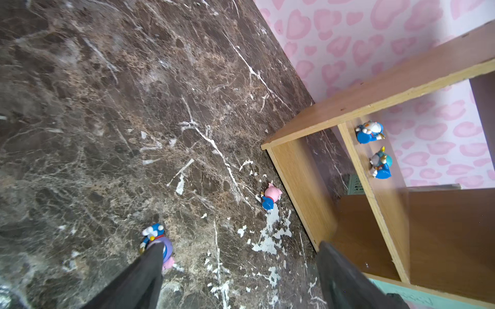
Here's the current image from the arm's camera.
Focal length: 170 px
Along the approach vector, what's the offset from the TCP to the blue-white toy @ (154,234) in cm? Return JSON. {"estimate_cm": 8.4}
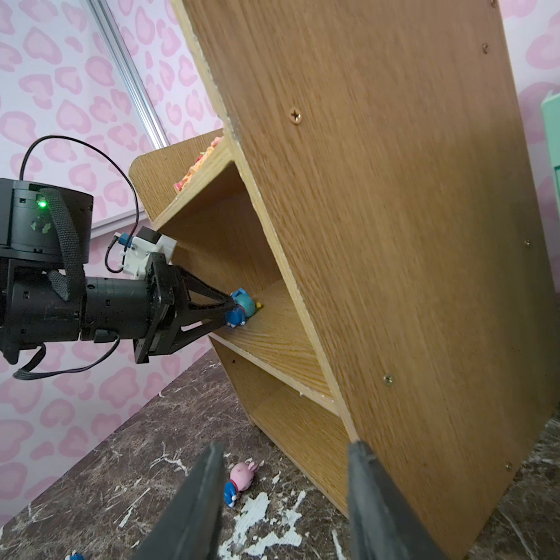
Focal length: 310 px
Along the approach vector, what's the offset from the TCP to the pink figurine @ (241,472) in cm? Return JSON. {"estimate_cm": 18.4}
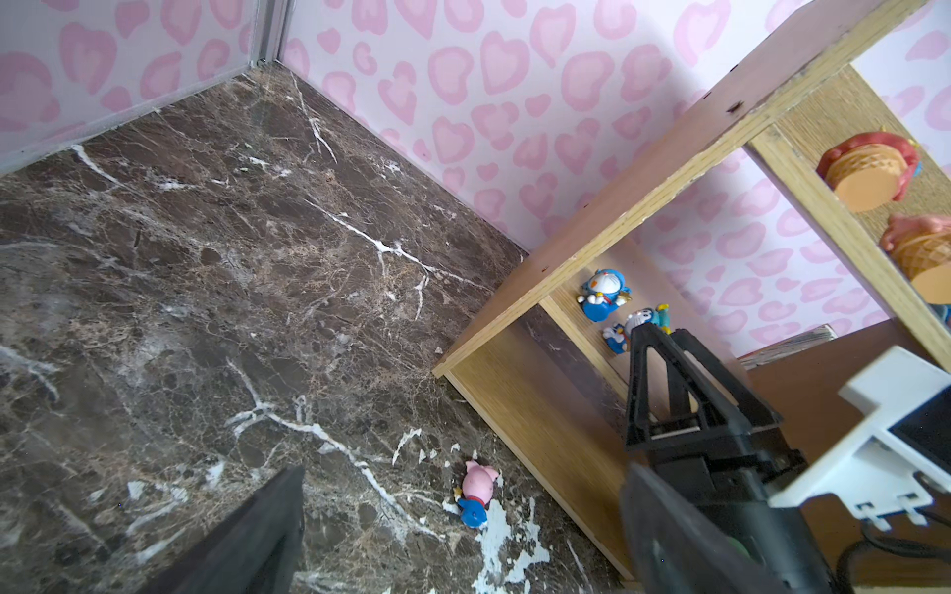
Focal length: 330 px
Along the approach vector, what's the offset from the TCP to the blue-white toy @ (603,293) in cm? Return JSON. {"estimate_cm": 18.2}
